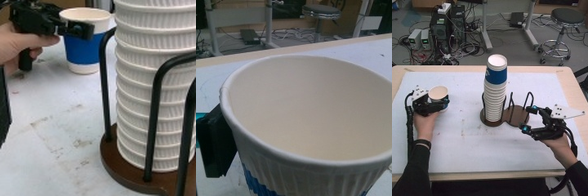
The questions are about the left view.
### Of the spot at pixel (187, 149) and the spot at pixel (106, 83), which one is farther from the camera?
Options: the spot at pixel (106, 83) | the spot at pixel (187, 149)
the spot at pixel (106, 83)

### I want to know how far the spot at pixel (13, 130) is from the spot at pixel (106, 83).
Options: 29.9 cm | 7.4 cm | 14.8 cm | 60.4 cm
14.8 cm

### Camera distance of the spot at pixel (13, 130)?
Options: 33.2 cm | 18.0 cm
33.2 cm

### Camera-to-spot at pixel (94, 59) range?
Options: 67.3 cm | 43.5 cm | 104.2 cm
43.5 cm

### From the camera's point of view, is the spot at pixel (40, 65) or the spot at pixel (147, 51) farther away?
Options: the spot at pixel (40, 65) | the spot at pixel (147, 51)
the spot at pixel (40, 65)

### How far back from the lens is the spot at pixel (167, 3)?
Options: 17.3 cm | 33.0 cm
17.3 cm

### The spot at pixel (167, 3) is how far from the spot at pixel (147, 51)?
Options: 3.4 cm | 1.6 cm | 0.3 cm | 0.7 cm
3.4 cm

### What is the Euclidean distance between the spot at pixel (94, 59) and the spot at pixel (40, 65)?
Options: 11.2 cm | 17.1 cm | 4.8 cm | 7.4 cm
11.2 cm

